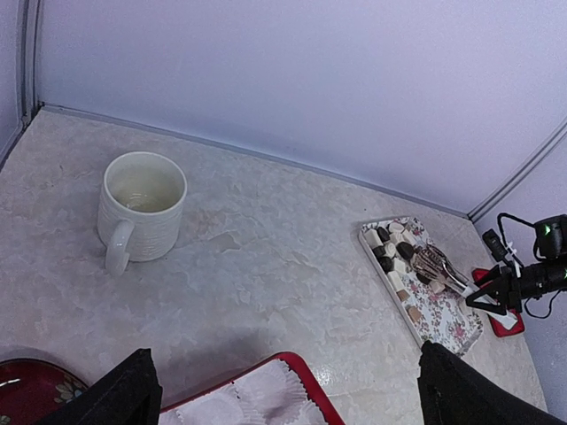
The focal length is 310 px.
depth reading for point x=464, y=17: 40.5cm
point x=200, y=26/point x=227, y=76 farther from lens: point x=227, y=76
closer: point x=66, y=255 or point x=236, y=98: point x=66, y=255
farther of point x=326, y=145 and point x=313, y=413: point x=326, y=145
